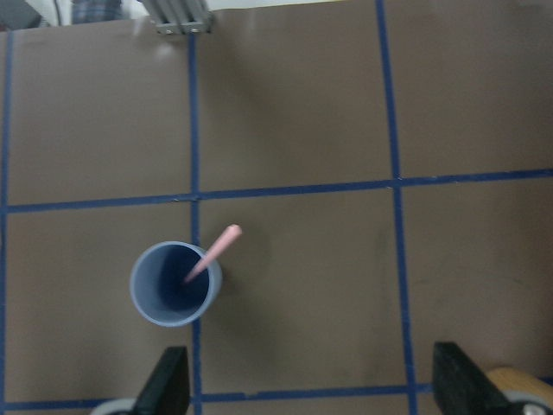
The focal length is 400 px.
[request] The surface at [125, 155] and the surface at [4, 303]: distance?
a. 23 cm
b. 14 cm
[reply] a
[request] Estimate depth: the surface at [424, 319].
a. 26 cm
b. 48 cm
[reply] b
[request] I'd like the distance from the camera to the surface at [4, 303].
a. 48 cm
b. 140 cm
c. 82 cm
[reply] a
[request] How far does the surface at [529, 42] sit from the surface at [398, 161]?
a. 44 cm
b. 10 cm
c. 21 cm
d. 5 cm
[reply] c
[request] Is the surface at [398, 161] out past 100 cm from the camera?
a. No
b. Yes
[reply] a
